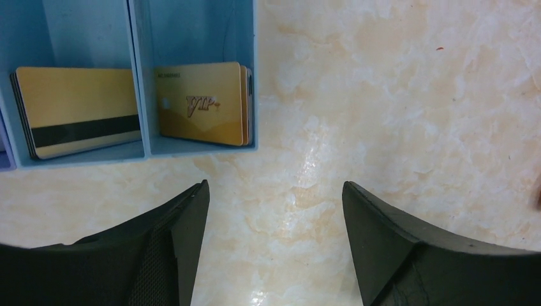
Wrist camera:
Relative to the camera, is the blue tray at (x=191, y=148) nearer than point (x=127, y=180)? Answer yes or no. yes
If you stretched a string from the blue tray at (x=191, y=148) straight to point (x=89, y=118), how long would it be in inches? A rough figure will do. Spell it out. three inches
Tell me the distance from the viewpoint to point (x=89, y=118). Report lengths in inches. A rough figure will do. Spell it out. eight inches
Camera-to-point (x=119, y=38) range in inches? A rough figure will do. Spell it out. nine inches
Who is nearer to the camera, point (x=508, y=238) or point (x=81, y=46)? point (x=81, y=46)
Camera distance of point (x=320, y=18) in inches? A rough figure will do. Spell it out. ten inches
